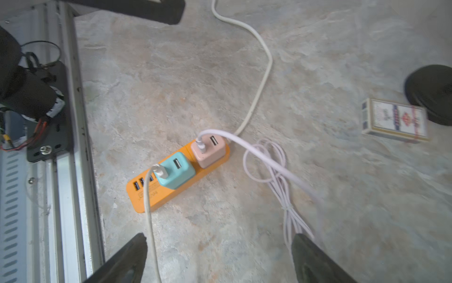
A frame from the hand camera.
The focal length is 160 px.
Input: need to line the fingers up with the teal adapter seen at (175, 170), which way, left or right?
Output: Left
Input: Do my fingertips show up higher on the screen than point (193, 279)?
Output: Yes
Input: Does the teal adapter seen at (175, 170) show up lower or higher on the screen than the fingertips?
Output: Higher
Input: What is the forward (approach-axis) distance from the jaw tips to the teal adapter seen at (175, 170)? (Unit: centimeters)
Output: Approximately 10.5 centimeters
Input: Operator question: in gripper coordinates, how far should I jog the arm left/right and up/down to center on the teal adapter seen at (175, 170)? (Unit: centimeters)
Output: Left by 5.7 centimeters, down by 2.3 centimeters
